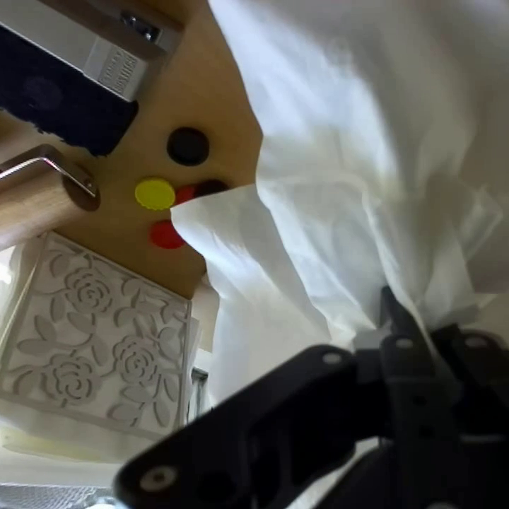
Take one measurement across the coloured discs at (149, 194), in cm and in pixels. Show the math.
True span ≈ 3.3 cm
Opposite edges: (134, 194), (175, 194)
Span in the image = 175 - 134 = 41 px
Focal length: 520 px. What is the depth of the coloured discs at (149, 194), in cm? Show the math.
Depth = focal length · true span / span in the image = 520 · 3.3 / 41 = 41.9 cm
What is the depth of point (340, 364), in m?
0.12
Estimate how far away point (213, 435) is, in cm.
9.5
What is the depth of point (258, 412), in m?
0.10
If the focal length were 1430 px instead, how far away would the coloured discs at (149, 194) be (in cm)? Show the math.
Depth = focal length · true span / span in the image = 1430 · 3.3 / 41 = 115.1 cm
